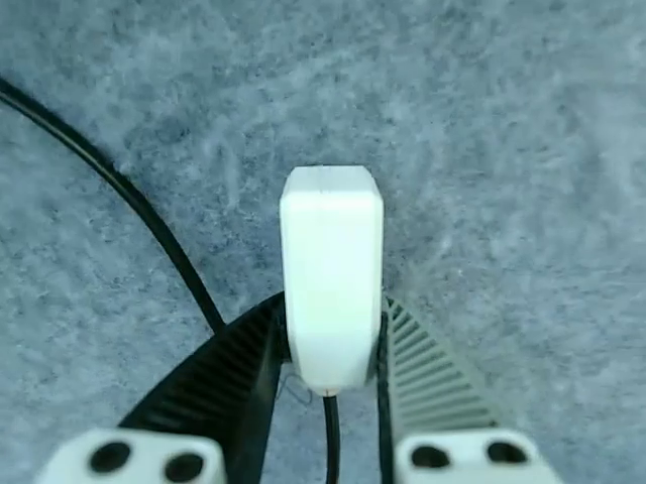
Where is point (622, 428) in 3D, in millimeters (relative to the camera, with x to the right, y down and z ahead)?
(106, 66, 161)

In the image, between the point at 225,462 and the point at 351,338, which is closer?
the point at 225,462

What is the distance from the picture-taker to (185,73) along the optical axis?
0.110 metres

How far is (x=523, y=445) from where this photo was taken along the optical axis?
0.249ft

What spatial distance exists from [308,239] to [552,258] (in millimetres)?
75

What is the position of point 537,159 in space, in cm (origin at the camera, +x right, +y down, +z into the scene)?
(5.5, -2.1, 11.6)

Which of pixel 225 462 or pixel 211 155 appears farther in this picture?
pixel 211 155

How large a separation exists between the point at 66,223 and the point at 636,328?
0.566ft

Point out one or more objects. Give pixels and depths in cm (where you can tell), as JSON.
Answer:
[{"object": "black cord", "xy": [132, 202]}, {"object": "white connector block", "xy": [332, 273], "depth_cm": 10.2}]

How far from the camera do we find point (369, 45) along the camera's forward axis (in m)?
0.105

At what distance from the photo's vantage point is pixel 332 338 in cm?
10.9

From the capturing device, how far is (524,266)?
0.430 ft

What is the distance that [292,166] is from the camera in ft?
0.392

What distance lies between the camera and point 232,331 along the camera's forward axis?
11.0cm

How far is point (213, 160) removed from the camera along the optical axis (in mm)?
120

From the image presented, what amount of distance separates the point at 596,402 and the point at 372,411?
0.076m
